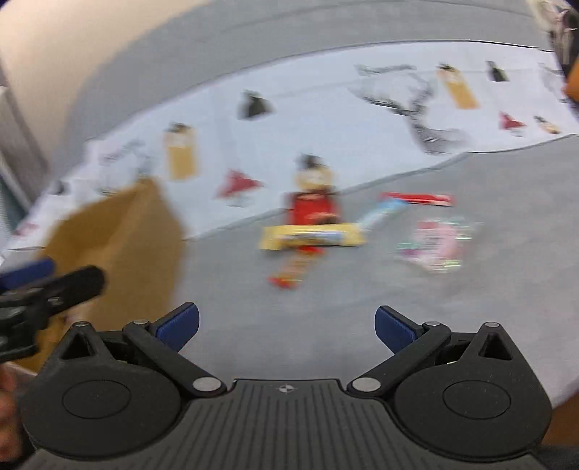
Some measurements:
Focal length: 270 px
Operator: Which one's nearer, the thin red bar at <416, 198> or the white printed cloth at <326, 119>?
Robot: The thin red bar.
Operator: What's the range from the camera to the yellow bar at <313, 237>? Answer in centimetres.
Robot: 34.6 cm.
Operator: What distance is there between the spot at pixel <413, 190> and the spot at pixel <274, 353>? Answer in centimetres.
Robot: 31.0 cm.
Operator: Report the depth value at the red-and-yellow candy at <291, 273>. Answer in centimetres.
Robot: 33.6 cm.
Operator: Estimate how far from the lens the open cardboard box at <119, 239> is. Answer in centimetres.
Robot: 28.3 cm.
